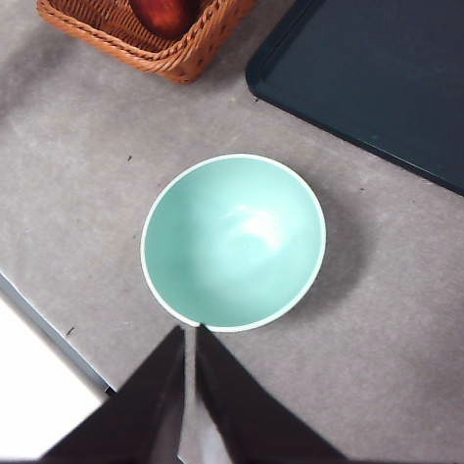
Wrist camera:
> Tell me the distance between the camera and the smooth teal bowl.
Somewhere near 33.7 centimetres.
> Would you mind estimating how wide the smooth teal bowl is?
I'd estimate 12.0 centimetres.
